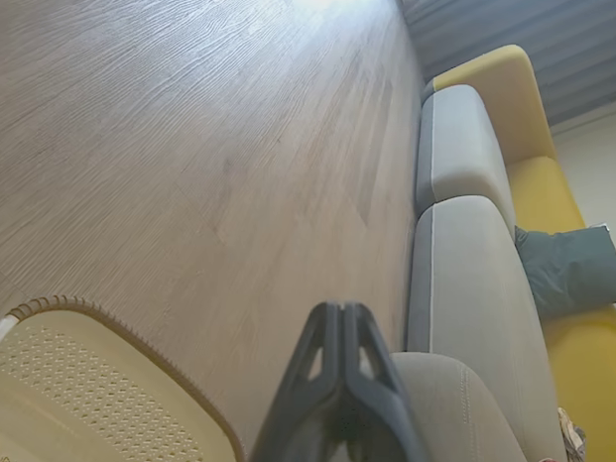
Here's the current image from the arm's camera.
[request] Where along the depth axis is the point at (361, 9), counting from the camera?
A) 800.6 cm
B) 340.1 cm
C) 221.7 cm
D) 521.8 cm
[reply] C)
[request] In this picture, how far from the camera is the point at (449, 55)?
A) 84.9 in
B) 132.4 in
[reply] B)
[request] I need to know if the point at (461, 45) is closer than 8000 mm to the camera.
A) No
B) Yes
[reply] B)
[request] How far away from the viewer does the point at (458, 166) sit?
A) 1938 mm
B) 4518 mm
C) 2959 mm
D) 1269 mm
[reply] A)
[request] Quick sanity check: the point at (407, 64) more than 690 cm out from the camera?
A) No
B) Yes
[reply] A)
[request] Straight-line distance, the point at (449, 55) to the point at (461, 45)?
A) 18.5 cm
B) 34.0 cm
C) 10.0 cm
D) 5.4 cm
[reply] C)
